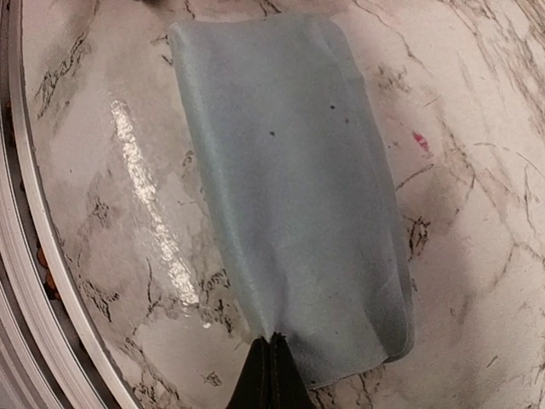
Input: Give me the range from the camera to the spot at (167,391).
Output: ~9 centimetres.
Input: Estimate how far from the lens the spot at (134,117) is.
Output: ~10 centimetres.
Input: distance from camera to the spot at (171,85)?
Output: ~10 centimetres.
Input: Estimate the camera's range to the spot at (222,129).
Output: ~9 centimetres.
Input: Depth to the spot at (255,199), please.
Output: ~9 centimetres.
